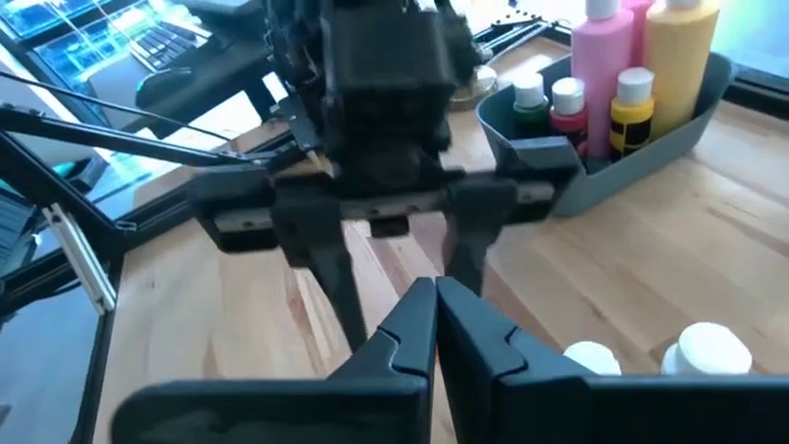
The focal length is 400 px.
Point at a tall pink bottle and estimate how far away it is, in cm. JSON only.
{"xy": [600, 48], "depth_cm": 33.8}
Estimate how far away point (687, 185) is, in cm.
36.8
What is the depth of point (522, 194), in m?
0.207
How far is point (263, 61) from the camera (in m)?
0.831
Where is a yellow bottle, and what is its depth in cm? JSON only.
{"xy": [631, 104], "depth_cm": 34.2}
